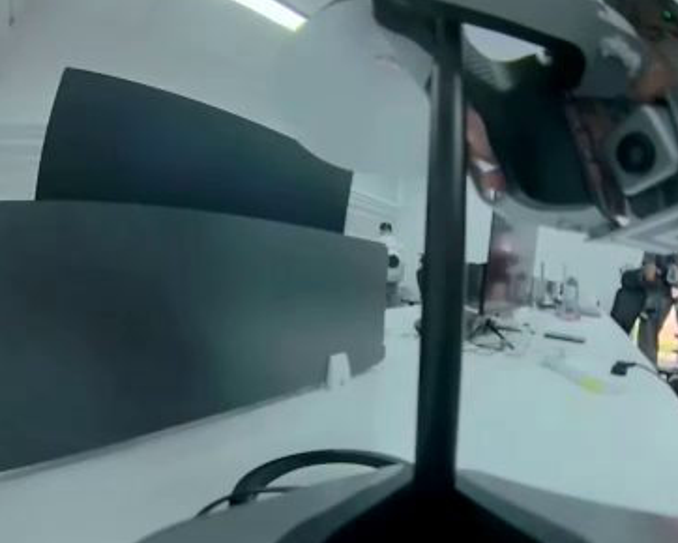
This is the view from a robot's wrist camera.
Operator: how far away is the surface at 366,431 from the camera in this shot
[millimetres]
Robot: Roughly 322 mm
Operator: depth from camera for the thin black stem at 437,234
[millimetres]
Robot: Roughly 86 mm
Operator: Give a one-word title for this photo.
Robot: Workspace
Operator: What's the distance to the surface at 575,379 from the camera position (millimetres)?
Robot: Roughly 425 mm
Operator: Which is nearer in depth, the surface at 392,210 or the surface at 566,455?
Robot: The surface at 566,455
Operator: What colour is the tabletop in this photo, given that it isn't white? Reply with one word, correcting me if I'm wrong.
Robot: White
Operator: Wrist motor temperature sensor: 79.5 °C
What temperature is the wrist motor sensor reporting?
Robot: The wrist motor sensor is reporting 79.5 °C.
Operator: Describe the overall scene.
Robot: A wide-angle view looks along a long desk in a bright room, with a dark partition panel on the left and a vertical black post in the foreground. Cables, a bottle and other small items sit further along the desk, and pale equipment with a camera-like lens looms at the upper right. A person is partly visible in the background at the right edge.
